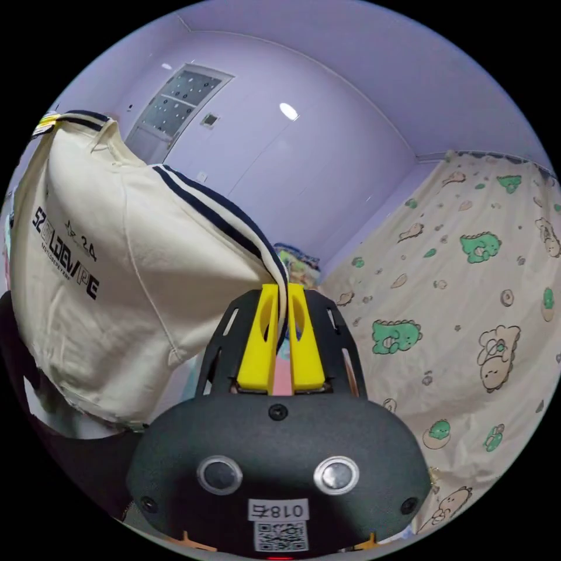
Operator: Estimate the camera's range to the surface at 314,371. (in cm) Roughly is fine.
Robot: 6 centimeters
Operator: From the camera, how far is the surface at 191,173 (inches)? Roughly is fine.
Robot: 49 inches
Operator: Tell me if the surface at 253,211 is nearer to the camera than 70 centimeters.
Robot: No
